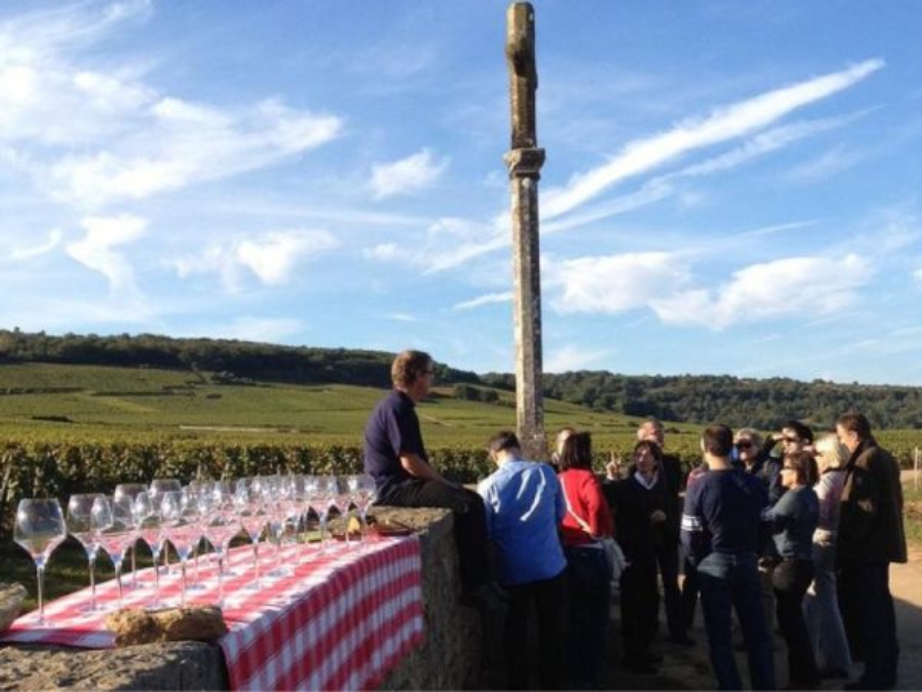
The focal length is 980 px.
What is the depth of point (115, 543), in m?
3.13
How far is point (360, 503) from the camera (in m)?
5.14
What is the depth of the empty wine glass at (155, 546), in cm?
331.1
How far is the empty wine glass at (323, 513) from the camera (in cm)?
481.2
